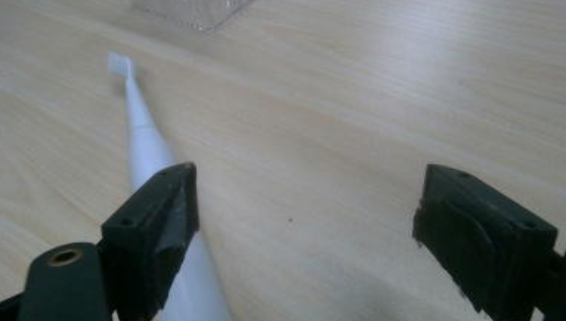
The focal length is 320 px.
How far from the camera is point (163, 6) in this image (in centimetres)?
26.0

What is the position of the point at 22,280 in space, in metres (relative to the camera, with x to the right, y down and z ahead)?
(-0.123, 0.057, 0.150)

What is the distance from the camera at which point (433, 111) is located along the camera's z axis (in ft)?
0.625

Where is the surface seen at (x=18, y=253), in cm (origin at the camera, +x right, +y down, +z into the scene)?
(-13.2, 4.7, 15.8)

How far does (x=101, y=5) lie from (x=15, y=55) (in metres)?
0.086

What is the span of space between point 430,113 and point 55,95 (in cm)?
25.4

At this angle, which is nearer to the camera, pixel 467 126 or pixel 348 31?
pixel 467 126

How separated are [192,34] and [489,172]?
0.227 m

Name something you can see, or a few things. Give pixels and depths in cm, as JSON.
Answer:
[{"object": "toothbrush", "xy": [149, 156], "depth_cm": 16.7}]

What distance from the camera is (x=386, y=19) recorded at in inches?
9.74

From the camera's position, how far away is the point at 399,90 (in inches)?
7.98

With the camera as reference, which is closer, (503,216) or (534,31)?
(503,216)

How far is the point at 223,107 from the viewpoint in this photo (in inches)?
8.10

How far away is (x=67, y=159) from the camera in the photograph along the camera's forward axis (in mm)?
191

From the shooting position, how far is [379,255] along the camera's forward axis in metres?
0.144

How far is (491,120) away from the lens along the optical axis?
0.602ft

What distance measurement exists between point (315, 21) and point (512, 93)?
0.145 metres

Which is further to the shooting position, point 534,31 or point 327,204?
point 534,31
